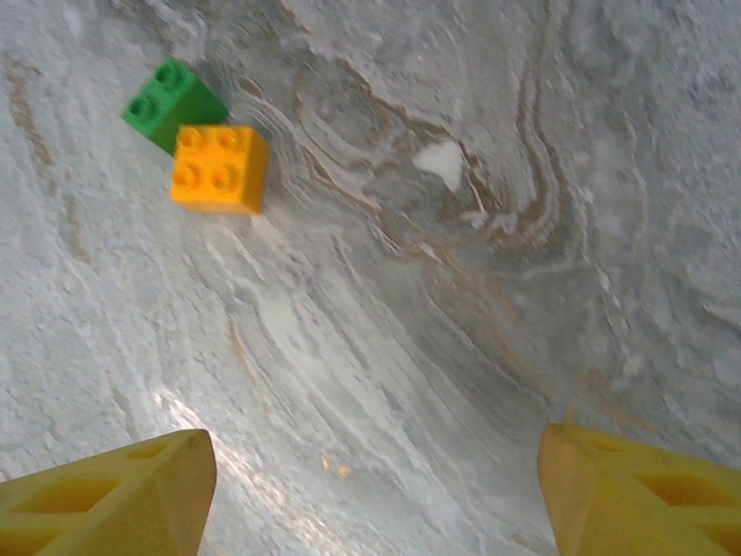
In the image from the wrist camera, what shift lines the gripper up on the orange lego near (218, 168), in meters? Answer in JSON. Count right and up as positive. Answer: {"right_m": -0.060, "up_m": 0.036}
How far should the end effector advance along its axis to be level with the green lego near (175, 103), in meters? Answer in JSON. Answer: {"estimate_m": 0.119}
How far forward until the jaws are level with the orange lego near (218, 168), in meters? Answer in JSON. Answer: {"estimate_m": 0.108}
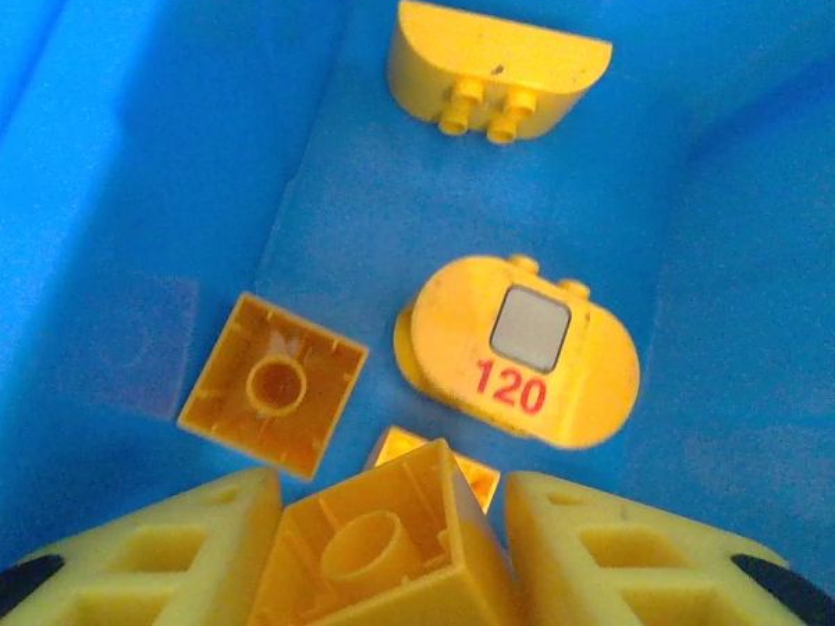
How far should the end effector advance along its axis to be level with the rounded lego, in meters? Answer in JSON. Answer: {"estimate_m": 0.048}
